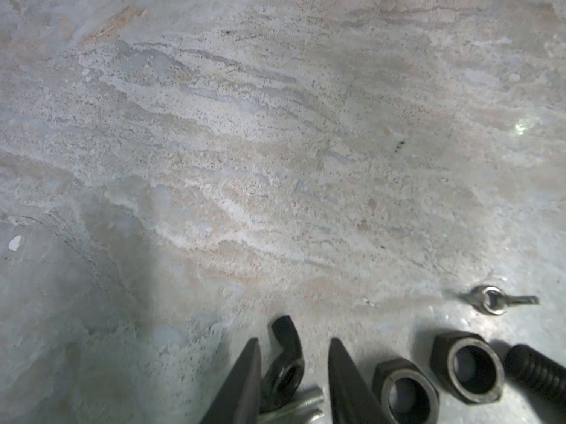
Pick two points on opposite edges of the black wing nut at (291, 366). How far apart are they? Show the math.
Physical size ≈ 1.5 cm
Edges: (271, 363), (304, 368)
Apparent size = √((304 - 271)² + (368 - 363)²) = 33 px
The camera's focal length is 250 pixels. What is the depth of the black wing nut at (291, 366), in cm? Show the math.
Distance from the camera = focal length · physical size / apparent size = 250 · 1.5 / 33 = 11.4 cm
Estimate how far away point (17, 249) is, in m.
0.145
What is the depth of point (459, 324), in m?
0.119
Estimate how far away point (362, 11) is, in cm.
17.7
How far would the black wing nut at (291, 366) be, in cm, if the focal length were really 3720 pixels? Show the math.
Distance from the camera = focal length · physical size / apparent size = 3720 · 1.5 / 33 = 169.1 cm
